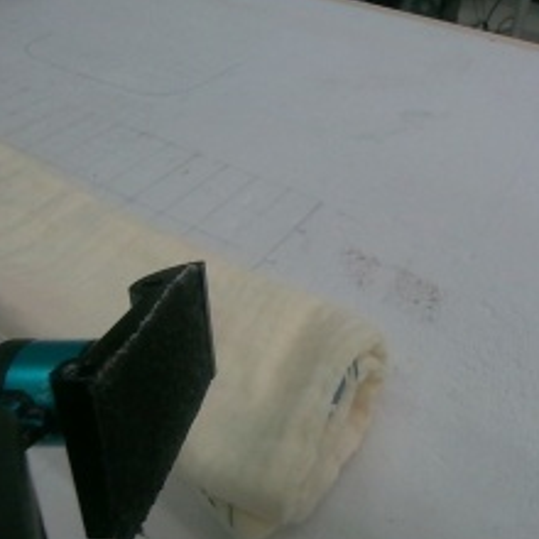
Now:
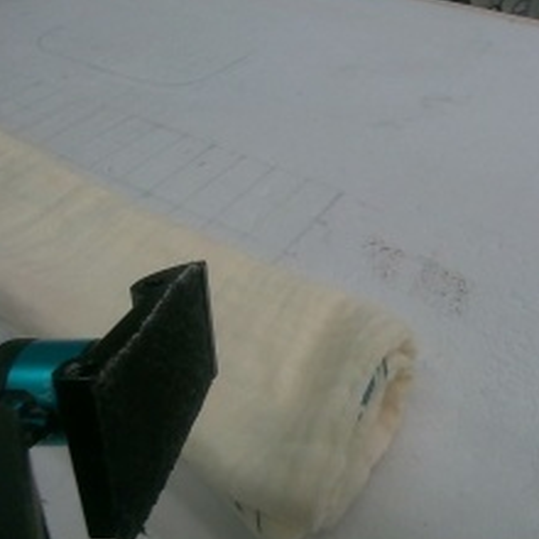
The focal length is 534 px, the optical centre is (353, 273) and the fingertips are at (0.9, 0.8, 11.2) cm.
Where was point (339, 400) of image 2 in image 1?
[311, 400]
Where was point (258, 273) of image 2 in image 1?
[238, 279]
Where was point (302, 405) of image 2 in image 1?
[276, 404]
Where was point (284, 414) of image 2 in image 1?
[258, 413]
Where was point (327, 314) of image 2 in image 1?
[302, 319]
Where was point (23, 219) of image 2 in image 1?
[8, 222]
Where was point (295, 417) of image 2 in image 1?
[269, 416]
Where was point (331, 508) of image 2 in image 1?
[301, 503]
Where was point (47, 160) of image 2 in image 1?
[33, 165]
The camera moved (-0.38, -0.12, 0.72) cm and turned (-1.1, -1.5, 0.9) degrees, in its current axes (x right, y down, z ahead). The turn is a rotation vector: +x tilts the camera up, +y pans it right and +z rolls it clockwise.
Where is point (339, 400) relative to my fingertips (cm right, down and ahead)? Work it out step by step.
In image 1: (311, 400)
Lens distortion: small
Without the rotation = (311, 400) rotated by (1.1, 1.5, -0.9) degrees = (327, 390)
Disparity in x = 327 - 339 = -12 px
Pixels from centre = 327 - 353 = -26 px
Depth = (focal length * move right - pixels from centre * move ahead) / disparity = (534 * (-0.38) - (-26) * 0.72) / (-12) = (-202.92 - (-18.72)) / (-12) = -184.2 / (-12) = 15.3 cm
Right of the camera = (x - centre x) * depth / focal length = (339 - 353) * 15.3 / 534 = -0.4 cm
Down from the camera = (y - centre y) * depth / focal length = (400 - 273) * 15.3 / 534 = 3.6 cm
From the fingertips = (right, down, depth) - fingertips = (-0.4, 3.6, 15.3) - (0.9, 0.8, 11.2) = (-1.3, 2.8, 4.1) cm
Would the fingertips close on that exact spot? no
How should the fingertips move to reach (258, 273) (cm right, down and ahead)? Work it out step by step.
In image 1: (238, 279)
Lens distortion: small
Without the rotation = (238, 279) rotated by (1.1, 1.5, -0.9) degrees = (253, 270)
Disparity in x = 253 - 258 = -5 px, too small to triangulate
Estimated depth ~ 19.0 cm
Right of the camera = (x - centre x) * depth / focal length = (258 - 353) * 19.0 / 534 = -3.4 cm
Down from the camera = (y - centre y) * depth / focal length = (273 - 273) * 19.0 / 534 = 0.0 cm
From the fingertips = (right, down, depth) - fingertips = (-3.4, 0.0, 19.0) - (0.9, 0.8, 11.2) = (-4.3, -0.8, 7.8) cm
Would the fingertips close on that exact spot? no
